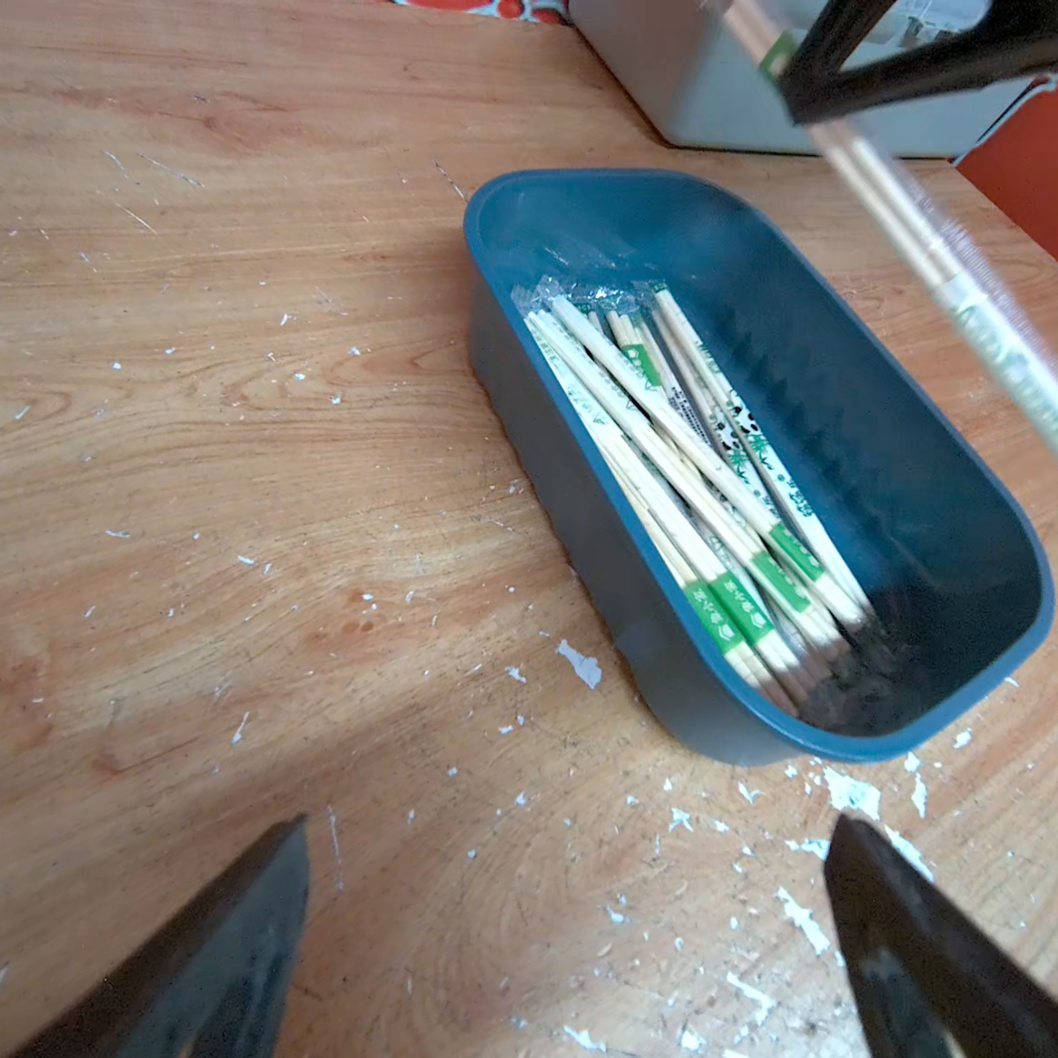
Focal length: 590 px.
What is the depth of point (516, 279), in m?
0.281
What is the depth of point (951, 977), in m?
0.063
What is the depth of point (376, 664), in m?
0.196
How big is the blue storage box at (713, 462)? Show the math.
Physical size: about 23.3 cm
Endpoints: (481, 188), (939, 730)
Size in pixels = sqrt((939 - 481)^2 + (730 - 188)^2) = 710 px
